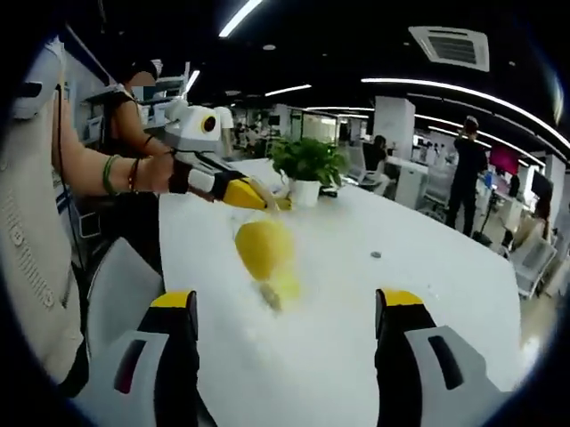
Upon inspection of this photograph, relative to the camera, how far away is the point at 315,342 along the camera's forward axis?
0.981ft

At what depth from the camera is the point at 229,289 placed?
41.8cm

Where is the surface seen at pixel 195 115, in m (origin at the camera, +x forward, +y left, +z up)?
(0.200, 0.117, 0.123)

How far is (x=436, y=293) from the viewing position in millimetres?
377

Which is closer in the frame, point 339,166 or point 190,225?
point 190,225

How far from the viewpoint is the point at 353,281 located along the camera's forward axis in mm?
457

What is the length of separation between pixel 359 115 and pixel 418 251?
5799 mm

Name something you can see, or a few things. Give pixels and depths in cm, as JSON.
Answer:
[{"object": "white table", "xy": [427, 294], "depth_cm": 38.1}, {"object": "yellow block", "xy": [283, 289], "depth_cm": 38.5}, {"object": "potted plant", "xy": [307, 169], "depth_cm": 78.2}]

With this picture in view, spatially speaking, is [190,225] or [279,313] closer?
[279,313]

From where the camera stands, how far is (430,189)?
7.809ft

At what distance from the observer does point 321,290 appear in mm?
432

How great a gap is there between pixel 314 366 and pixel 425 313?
11.70 inches

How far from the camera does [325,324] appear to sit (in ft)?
1.119

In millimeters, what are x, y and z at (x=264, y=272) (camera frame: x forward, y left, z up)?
(219, 26, -76)

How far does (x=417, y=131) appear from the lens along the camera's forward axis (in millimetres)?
4571

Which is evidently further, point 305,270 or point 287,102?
point 287,102

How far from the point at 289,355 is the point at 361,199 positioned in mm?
926

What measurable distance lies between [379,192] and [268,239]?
3.194 m
